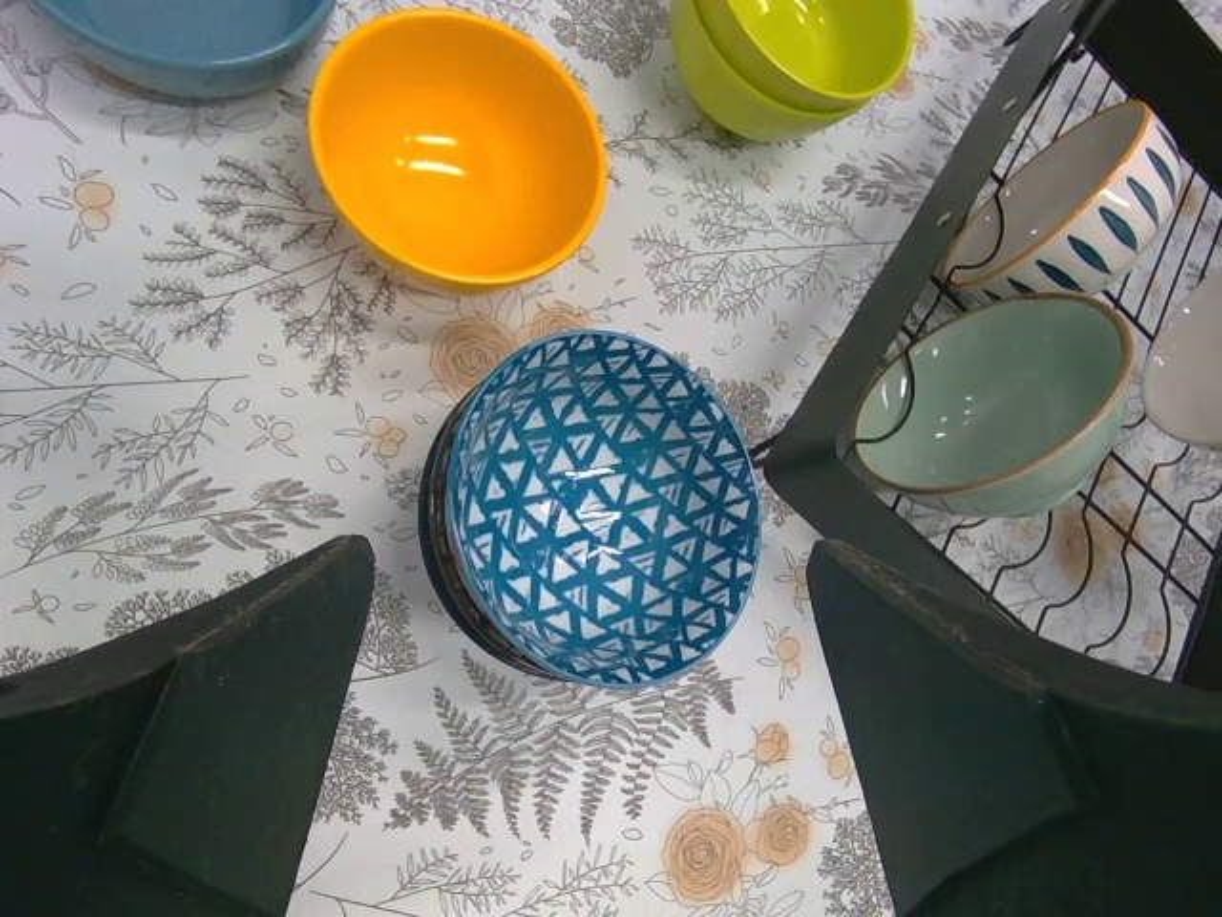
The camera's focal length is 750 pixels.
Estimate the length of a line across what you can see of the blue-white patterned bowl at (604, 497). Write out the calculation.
True span ≈ 11.5 cm
Edges: (603, 333), (603, 684)
Span in pixels = 684 - 333 = 351 px
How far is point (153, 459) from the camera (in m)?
0.275
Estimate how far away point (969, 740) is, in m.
0.086
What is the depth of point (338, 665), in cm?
13.1
